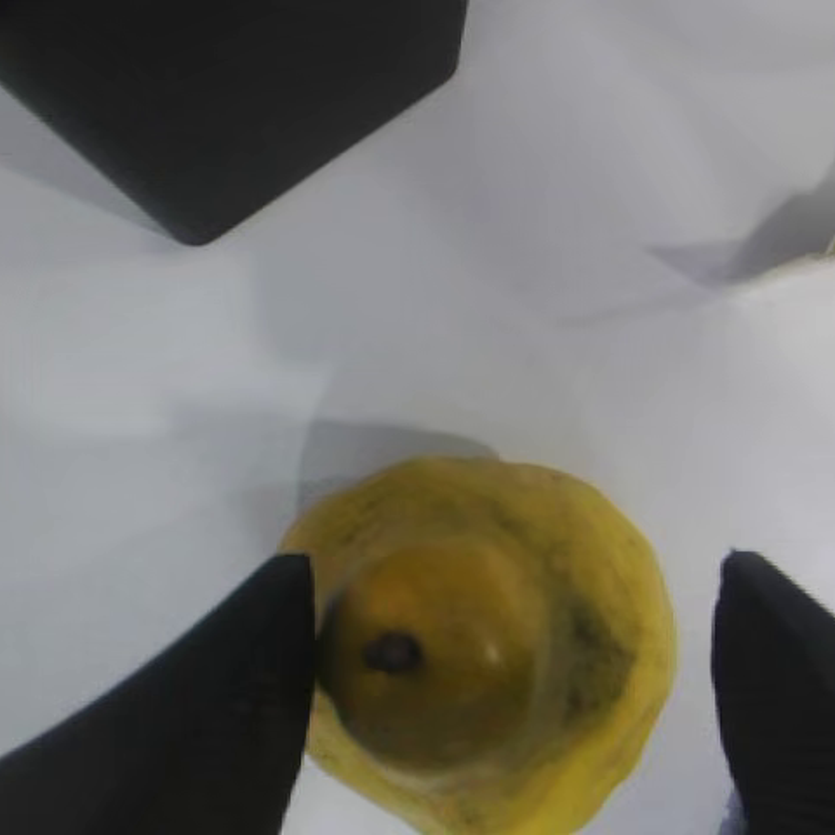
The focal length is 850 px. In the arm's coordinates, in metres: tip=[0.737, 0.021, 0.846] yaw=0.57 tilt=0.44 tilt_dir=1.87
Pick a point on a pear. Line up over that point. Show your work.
Pear: at (500, 644)
Going straight down, the gripper lands at: (516, 613)
Gap right in the image ≈ -0.003 m
Gap up in the image ≈ -0.001 m
Image right, in the arm's axes = (cos(yaw), sin(yaw)) = (cos(0.57), sin(0.57)) = (0.842, 0.540)
Image up, in the arm's axes = (-sin(yaw), cos(yaw)) = (-0.540, 0.842)
Move = gap right × image right + gap up × image up = -0.003 × (0.842, 0.540) + (-0.001) × (-0.540, 0.842) = (-0.002, -0.002) m
New position = tip + move = (0.737, 0.021) + (-0.002, -0.002) = (0.735, 0.019) m
Distance to move = √((-0.002)² + (-0.002)²) = 0.003 m
Lined up already (within 0.02 m)? 0.003 < 0.02, so yes
